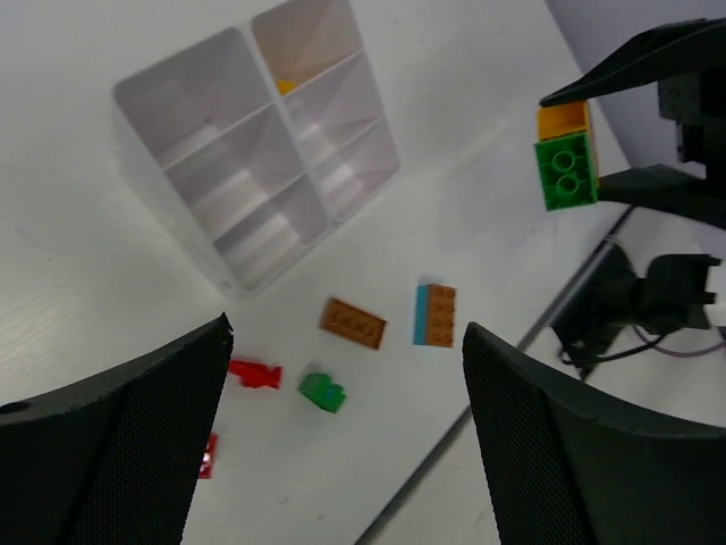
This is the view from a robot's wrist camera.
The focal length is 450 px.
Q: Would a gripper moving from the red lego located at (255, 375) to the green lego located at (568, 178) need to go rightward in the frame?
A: yes
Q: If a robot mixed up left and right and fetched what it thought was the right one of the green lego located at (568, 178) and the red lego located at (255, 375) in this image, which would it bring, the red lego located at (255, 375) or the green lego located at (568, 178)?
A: the red lego
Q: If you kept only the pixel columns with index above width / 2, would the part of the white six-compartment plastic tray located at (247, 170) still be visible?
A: no
